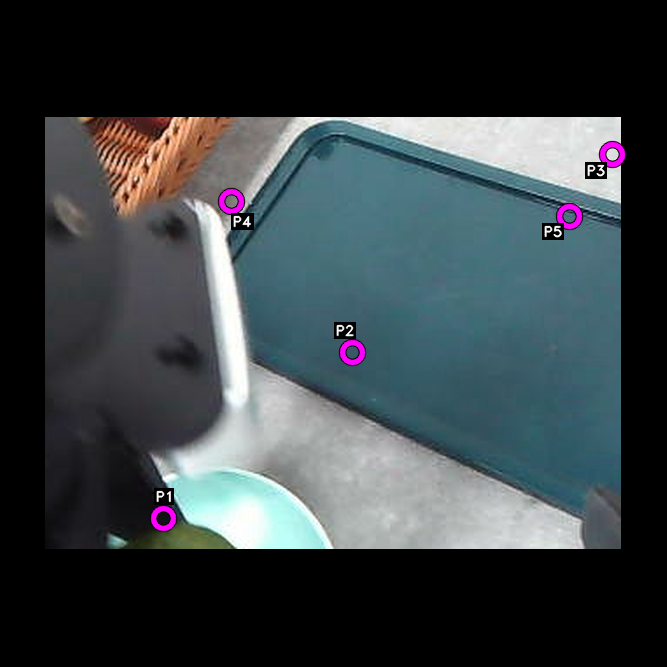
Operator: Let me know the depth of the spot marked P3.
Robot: 45.0 centimetres.
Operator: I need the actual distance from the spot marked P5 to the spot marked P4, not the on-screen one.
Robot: 19.8 centimetres.
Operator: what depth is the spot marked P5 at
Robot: 43.3 centimetres.
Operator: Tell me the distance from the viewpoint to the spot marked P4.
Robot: 48.5 centimetres.
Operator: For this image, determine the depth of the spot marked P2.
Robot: 41.7 centimetres.
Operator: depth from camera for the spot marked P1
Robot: 23.8 centimetres.
